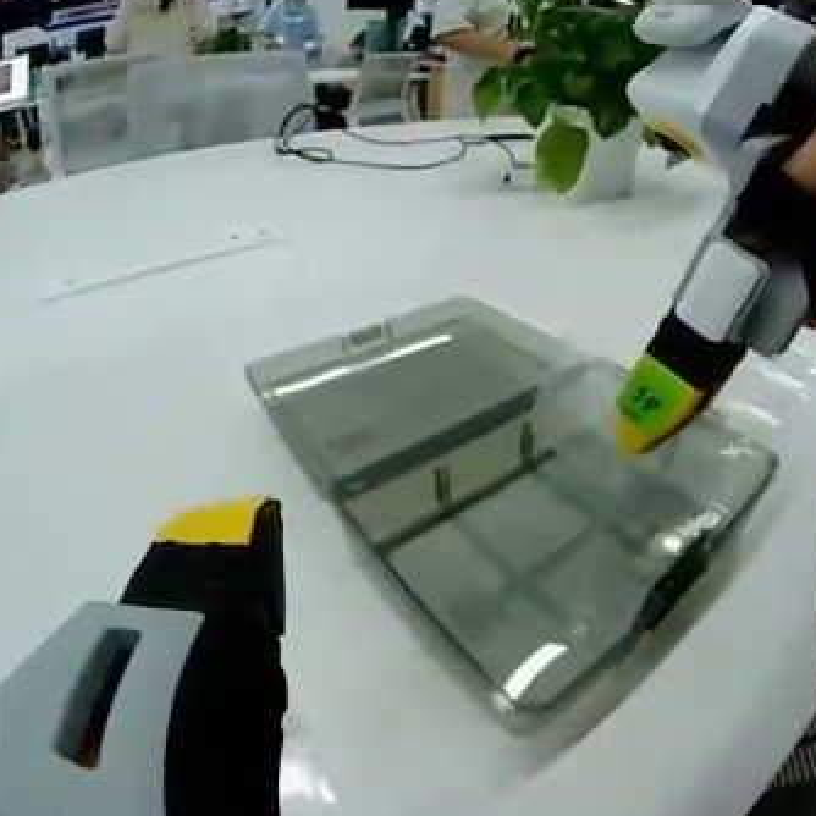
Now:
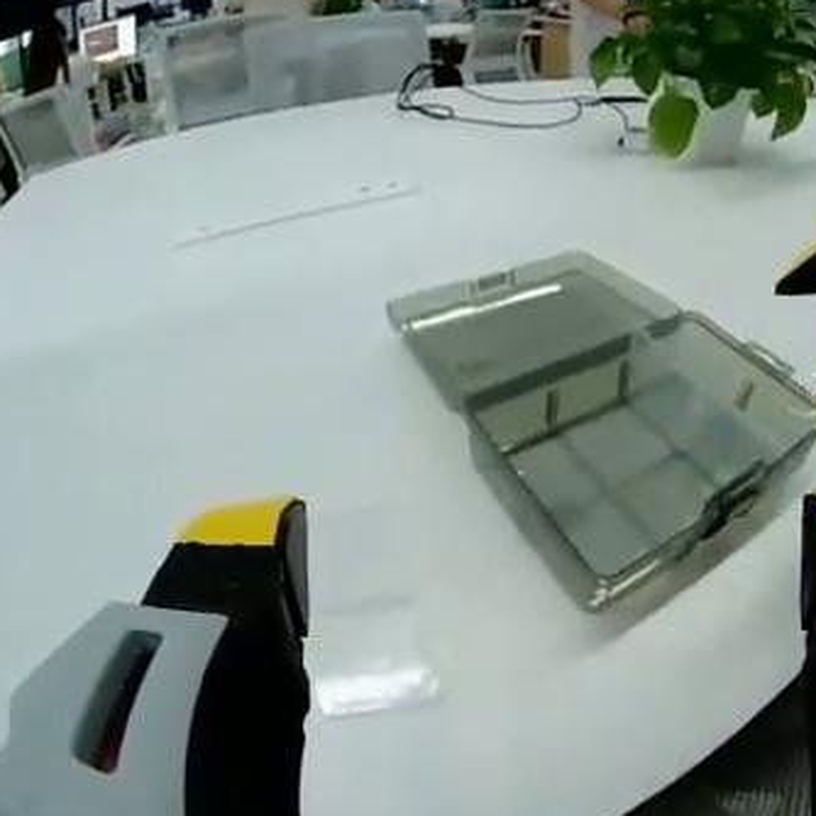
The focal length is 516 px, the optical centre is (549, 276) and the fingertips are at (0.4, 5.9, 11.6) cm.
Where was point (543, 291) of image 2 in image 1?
[428, 344]
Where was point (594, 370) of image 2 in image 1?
[492, 434]
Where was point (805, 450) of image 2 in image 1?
[751, 511]
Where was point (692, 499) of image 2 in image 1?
[625, 580]
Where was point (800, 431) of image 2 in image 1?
[746, 488]
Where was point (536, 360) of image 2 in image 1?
[423, 427]
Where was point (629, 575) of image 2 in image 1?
[558, 684]
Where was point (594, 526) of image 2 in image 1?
[503, 629]
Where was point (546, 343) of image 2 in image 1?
[433, 406]
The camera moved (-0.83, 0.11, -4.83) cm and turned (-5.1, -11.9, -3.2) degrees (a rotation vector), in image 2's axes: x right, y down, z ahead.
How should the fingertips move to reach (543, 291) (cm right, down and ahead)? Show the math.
Match in image 1: (428, 344)
Lens distortion: too large to triangulate
Estimated depth ≈ 36.8 cm
Right of the camera = (x − centre x) × depth ÷ focal length = (543 − 549) × 36.8 ÷ 516 = -0.4 cm
Down from the camera = (y − centre y) × depth ÷ focal length = (291 − 276) × 36.8 ÷ 516 = 1.1 cm
Offset = (right, down, depth) − fingertips = (-0.4, 1.1, 36.8) − (0.4, 5.9, 11.6) = (-0.8, -4.8, 25.2) cm
Would the fingertips close on that exact spot? no
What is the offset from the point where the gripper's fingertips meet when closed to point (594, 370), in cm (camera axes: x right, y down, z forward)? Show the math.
Match in image 1: (492, 434)
Lens distortion: too large to triangulate
Estimated depth ≈ 29.1 cm
Right of the camera = (x − centre x) × depth ÷ focal length = (594 − 549) × 29.1 ÷ 516 = 2.5 cm
Down from the camera = (y − centre y) × depth ÷ focal length = (370 − 276) × 29.1 ÷ 516 = 5.3 cm
Offset = (right, down, depth) − fingertips = (2.5, 5.3, 29.1) − (0.4, 5.9, 11.6) = (2.1, -0.6, 17.5) cm
Would the fingertips close on that exact spot? no
